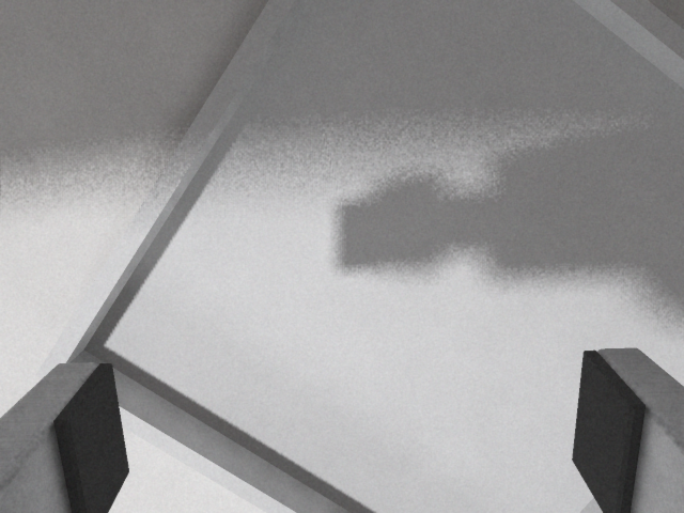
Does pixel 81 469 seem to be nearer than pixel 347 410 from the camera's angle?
Yes

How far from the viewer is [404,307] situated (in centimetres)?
19.4

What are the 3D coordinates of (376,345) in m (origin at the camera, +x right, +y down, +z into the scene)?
(0.011, 0.029, 0.197)

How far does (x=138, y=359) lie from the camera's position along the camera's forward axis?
0.651ft

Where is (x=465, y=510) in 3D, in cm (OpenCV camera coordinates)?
(4.4, 9.0, 21.2)

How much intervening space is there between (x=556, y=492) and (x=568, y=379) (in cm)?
4.3

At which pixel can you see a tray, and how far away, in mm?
(403, 253), 189 mm

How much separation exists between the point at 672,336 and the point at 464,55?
0.114 metres

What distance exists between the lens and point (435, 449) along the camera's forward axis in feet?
0.676

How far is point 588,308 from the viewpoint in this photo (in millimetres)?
193

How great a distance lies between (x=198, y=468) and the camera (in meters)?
0.190

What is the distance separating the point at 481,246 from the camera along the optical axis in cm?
18.9

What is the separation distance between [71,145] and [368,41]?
0.096m

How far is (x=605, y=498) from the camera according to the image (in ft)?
0.292

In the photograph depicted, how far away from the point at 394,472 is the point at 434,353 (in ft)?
0.153

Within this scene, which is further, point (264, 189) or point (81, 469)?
point (264, 189)

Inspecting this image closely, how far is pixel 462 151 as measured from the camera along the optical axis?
0.595 feet

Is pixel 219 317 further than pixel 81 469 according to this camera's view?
Yes
